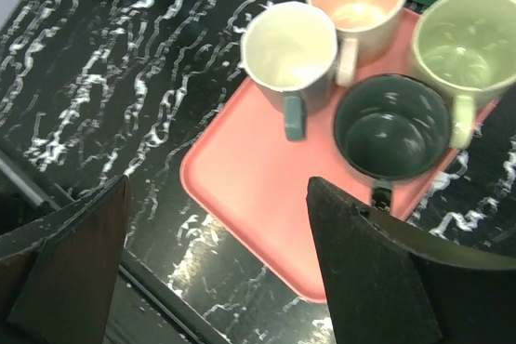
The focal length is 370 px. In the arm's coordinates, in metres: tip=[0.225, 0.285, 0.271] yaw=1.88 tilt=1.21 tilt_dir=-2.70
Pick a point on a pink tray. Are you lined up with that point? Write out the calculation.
Pink tray: at (244, 173)
Where the gripper would land, going straight down: (304, 228)
Error right in the picture ~ -0.061 m
Error up in the picture ~ 0.062 m
Picture right, in the arm's axes = (cos(yaw), sin(yaw)) = (cos(1.88), sin(1.88)) = (-0.304, 0.953)
Picture up, in the arm's axes = (-sin(yaw), cos(yaw)) = (-0.953, -0.304)
Move = error right * picture right + error up * picture up = -0.061 * (-0.304, 0.953) + 0.062 * (-0.953, -0.304) = (-0.041, -0.077) m
Goal = tip + move = (0.225, 0.285) + (-0.041, -0.077) = (0.184, 0.208) m
Distance to move = sqrt((-0.041)**2 + (-0.077)**2) = 0.087 m
Lined up (within 0.02 m)? 0.087 >= 0.02, so no
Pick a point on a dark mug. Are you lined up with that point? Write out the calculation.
Dark mug: at (392, 126)
Where the gripper would land, going straight down: (304, 228)
Error right in the picture ~ 0.096 m
Error up in the picture ~ 0.093 m
Picture right, in the arm's axes = (cos(yaw), sin(yaw)) = (cos(1.88), sin(1.88)) = (-0.304, 0.953)
Picture up, in the arm's axes = (-sin(yaw), cos(yaw)) = (-0.953, -0.304)
Move = error right * picture right + error up * picture up = 0.096 * (-0.304, 0.953) + 0.093 * (-0.953, -0.304) = (-0.118, 0.063) m
Goal = tip + move = (0.225, 0.285) + (-0.118, 0.063) = (0.107, 0.348) m
Distance to move = sqrt((-0.118)**2 + 0.063**2) = 0.134 m
Lined up (within 0.02 m)? 0.134 >= 0.02, so no
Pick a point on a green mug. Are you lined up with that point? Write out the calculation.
Green mug: at (463, 49)
Where the gripper would land, going straight down: (304, 228)
Error right in the picture ~ 0.170 m
Error up in the picture ~ 0.162 m
Picture right, in the arm's axes = (cos(yaw), sin(yaw)) = (cos(1.88), sin(1.88)) = (-0.304, 0.953)
Picture up, in the arm's axes = (-sin(yaw), cos(yaw)) = (-0.953, -0.304)
Move = error right * picture right + error up * picture up = 0.170 * (-0.304, 0.953) + 0.162 * (-0.953, -0.304) = (-0.206, 0.113) m
Goal = tip + move = (0.225, 0.285) + (-0.206, 0.113) = (0.019, 0.398) m
Distance to move = sqrt((-0.206)**2 + 0.113**2) = 0.235 m
Lined up (within 0.02 m)? 0.235 >= 0.02, so no
